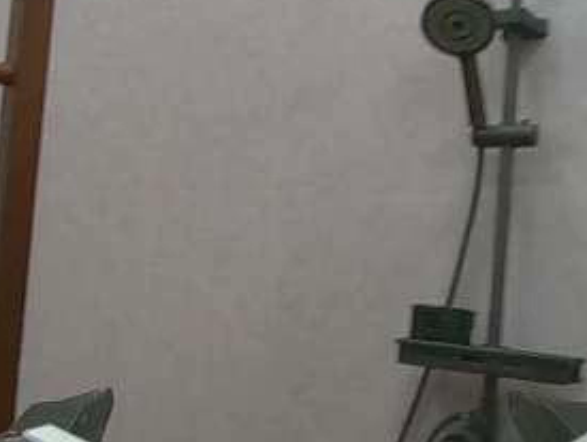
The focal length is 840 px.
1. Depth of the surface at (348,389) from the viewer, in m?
1.552 meters
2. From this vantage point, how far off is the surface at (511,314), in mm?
1412 millimeters
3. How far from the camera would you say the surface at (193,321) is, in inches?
69.4 inches
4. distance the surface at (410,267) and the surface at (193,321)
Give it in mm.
504 millimeters
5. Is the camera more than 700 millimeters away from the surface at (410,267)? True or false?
true
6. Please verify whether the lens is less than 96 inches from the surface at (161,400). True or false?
true
